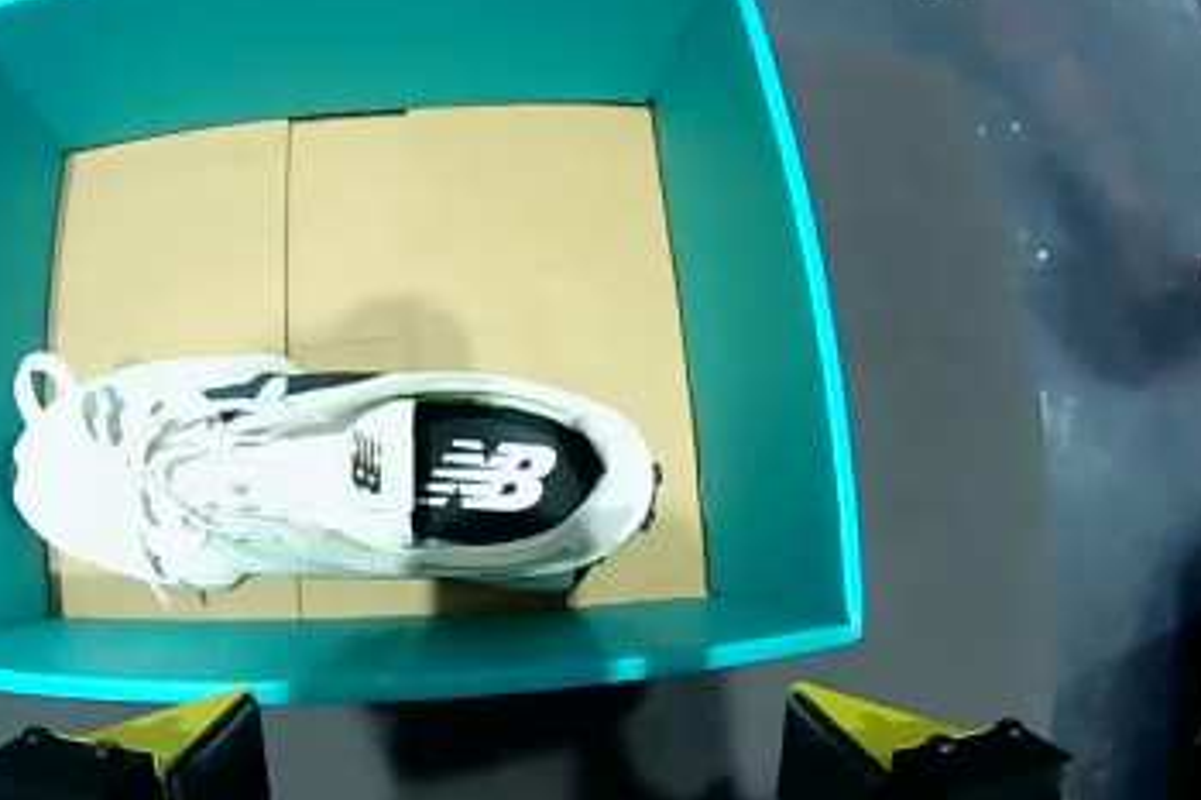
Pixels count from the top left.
To fit around the white shoe @ column 320, row 475, the fingers should spread 7.6 centimeters.
In camera coordinates, the white shoe @ column 320, row 475 has a depth of 25.4 centimeters.
